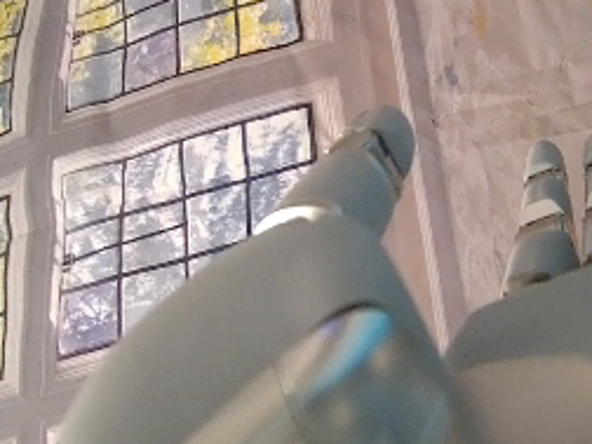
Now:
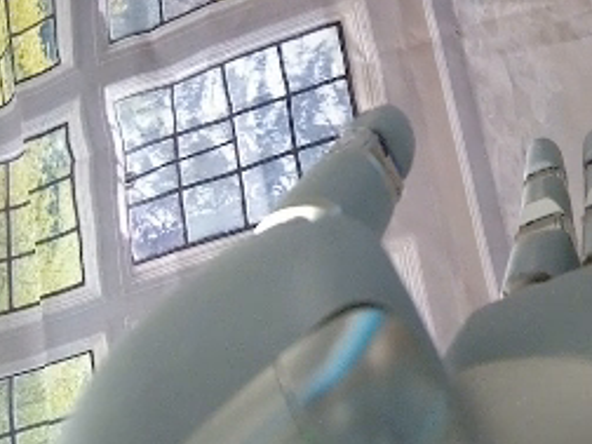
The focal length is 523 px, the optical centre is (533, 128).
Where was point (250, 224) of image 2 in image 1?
hidden
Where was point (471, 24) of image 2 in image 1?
[447, 113]
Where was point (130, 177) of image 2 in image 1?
[68, 259]
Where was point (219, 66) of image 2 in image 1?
[177, 143]
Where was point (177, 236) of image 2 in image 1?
[110, 329]
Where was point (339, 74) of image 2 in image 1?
[305, 159]
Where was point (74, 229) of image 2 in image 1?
[0, 313]
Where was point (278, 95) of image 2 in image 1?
[237, 178]
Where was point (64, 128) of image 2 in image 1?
[6, 200]
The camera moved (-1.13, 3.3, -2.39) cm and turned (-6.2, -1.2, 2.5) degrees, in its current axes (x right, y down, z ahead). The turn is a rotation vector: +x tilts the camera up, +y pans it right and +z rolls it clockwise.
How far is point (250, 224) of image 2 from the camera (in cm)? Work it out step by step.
Match in image 1: hidden, so can't triangulate
Estimated depth ≈ 52.0 cm
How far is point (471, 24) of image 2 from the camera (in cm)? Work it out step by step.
Match in image 1: (447, 113)
Lens distortion: small, but non-square pixels can throw off triangulation
Estimated depth ≈ 52.9 cm
